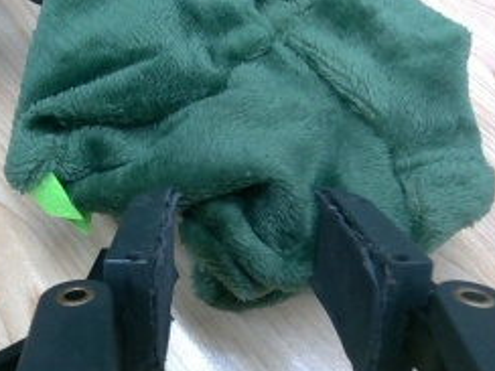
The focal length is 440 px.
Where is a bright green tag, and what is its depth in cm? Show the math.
Pixel: (55, 199)
Edge pixels: (38, 182), (85, 229)
Size in pixels = sqrt((85 - 38)^2 + (229 - 182)^2) = 66 px
Real size ≈ 2.0 cm
Depth = focal length * real size / size in pixels = 440 * 2.0 / 66 = 13.3 cm
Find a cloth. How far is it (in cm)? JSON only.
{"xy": [256, 82], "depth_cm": 13.3}
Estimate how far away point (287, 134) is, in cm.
12.3
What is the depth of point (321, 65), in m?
0.14
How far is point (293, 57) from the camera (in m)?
0.14
